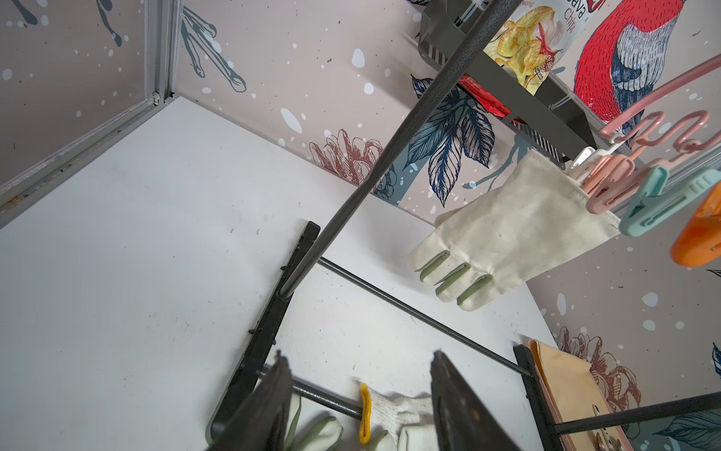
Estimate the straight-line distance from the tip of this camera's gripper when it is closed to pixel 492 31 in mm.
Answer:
188

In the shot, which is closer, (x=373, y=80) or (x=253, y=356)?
(x=253, y=356)

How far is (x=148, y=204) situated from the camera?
363mm

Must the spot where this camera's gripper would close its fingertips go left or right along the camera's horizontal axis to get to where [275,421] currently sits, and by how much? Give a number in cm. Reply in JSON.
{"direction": "left", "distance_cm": 2.5}

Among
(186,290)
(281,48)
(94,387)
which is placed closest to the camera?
(94,387)

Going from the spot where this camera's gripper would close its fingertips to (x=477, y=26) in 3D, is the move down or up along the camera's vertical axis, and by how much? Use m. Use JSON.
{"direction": "up", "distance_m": 0.162}

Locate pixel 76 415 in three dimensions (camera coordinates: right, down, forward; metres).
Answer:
(-0.248, 0.160, 0.222)

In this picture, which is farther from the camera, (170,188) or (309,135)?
(309,135)

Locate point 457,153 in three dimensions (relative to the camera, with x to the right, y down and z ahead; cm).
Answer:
(27.1, -17.1, 69.4)

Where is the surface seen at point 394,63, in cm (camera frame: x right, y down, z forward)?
(7.7, -31.9, 55.1)

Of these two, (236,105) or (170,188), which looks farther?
(236,105)

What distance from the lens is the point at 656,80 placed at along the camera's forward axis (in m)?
0.56

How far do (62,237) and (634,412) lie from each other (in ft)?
2.74

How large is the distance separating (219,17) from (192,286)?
1.578 ft

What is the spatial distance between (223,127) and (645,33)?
883mm

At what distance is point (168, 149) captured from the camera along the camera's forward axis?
438 millimetres

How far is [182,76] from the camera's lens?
55.1 centimetres

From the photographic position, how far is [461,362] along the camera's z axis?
49.8 cm

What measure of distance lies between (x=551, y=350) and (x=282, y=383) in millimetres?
815

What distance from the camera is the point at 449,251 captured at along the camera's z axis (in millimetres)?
376

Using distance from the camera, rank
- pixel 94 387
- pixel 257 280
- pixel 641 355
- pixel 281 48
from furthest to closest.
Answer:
pixel 641 355
pixel 281 48
pixel 257 280
pixel 94 387

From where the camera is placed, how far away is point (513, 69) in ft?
1.32

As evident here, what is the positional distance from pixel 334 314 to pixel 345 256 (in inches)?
4.68

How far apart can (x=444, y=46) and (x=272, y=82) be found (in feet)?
1.23

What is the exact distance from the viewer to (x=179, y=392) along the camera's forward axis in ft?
0.86

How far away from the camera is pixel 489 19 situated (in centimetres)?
15.2

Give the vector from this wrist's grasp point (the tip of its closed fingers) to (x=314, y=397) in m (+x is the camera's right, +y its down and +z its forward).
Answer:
(-0.055, 0.154, 0.216)
